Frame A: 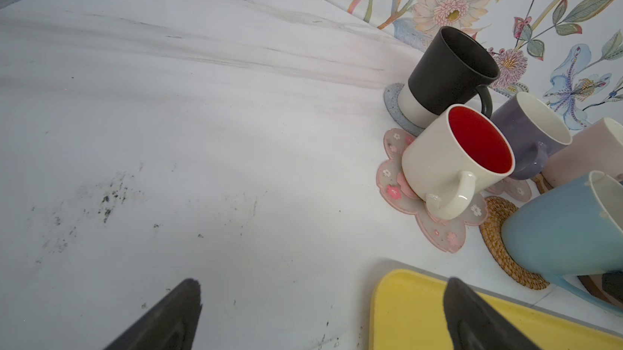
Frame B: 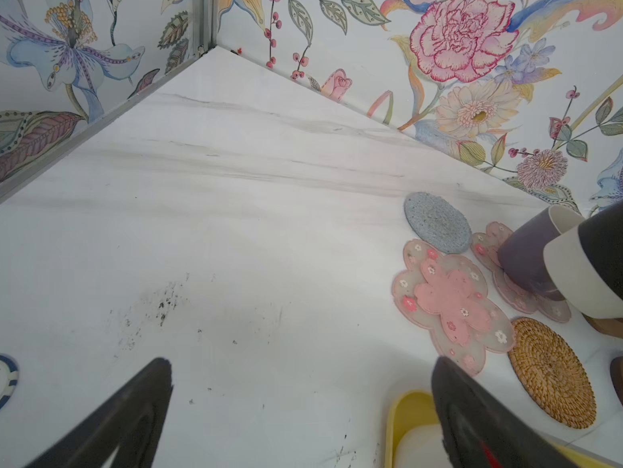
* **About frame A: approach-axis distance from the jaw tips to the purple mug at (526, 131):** 23.4 cm
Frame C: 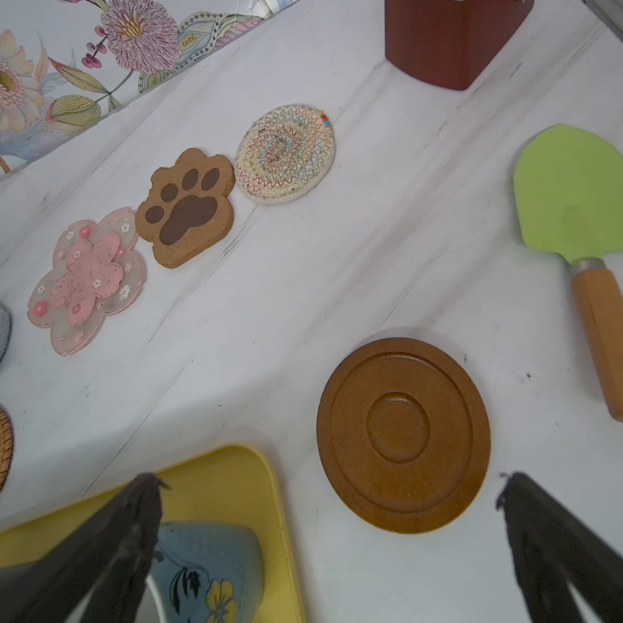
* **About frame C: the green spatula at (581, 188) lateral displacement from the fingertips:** 17.7 cm right
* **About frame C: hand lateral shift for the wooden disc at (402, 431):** 5.1 cm right
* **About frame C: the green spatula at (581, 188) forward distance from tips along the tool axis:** 18.1 cm
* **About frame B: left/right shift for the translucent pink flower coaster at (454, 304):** 18.8 cm right
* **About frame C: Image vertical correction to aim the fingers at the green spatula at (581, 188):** up
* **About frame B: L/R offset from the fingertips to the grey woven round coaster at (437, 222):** 20.7 cm right
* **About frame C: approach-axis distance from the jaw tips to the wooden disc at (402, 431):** 10.1 cm
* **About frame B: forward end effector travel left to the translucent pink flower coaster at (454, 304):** 18.7 cm
